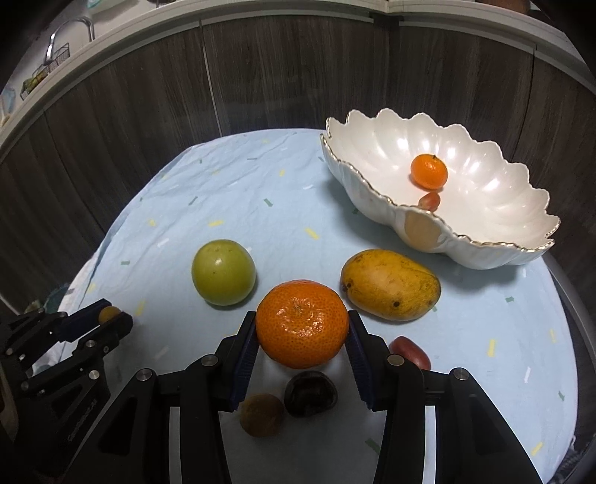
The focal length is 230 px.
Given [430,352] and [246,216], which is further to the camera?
[246,216]

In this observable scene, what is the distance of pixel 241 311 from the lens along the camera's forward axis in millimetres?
164

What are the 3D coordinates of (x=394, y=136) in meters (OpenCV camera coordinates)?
(0.136, -0.176, 0.284)

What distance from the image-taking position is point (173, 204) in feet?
0.84

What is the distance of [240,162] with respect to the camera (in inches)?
12.27

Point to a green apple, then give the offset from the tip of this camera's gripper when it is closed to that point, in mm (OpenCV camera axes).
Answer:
(224, 273), offset (-52, -26, 15)

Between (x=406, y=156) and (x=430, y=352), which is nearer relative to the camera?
(x=430, y=352)

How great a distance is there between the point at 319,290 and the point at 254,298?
0.261 ft

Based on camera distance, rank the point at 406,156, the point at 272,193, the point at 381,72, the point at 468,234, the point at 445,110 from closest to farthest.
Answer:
1. the point at 468,234
2. the point at 272,193
3. the point at 406,156
4. the point at 445,110
5. the point at 381,72

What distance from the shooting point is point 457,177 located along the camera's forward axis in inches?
10.21

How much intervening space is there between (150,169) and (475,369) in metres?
0.63

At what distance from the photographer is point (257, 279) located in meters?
0.18

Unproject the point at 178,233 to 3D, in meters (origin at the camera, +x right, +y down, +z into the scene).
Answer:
(-0.131, -0.024, 0.220)

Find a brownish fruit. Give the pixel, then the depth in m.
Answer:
(261, 414), 0.098 m

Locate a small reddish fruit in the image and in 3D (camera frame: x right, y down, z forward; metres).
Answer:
(429, 201), at (0.131, -0.056, 0.205)

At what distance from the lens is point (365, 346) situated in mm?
84

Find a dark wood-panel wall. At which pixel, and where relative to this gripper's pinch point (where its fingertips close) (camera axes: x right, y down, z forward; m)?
(261, 75), offset (-0.086, -0.417, 0.238)

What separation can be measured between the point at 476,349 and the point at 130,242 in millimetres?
353

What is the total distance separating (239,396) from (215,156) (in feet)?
1.19

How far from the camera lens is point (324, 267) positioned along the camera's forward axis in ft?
0.61

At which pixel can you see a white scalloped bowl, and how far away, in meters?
[373,194], 0.146 meters

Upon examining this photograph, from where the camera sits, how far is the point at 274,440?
4.02 inches

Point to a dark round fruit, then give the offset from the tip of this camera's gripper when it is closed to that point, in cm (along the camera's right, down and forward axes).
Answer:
[310,394], offset (0.4, 3.5, -2.5)
